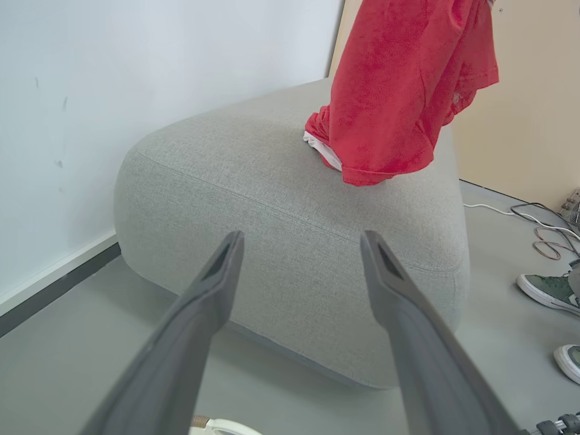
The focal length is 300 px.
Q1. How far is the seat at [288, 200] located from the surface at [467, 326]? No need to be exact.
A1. approximately 0.64 m

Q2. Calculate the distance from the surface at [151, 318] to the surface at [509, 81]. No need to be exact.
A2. approximately 1.74 m

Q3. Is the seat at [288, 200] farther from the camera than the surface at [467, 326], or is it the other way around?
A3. the surface at [467, 326]

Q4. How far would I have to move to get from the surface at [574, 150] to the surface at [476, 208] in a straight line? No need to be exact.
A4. approximately 0.60 m

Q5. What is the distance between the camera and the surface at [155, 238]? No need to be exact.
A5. approximately 0.44 m

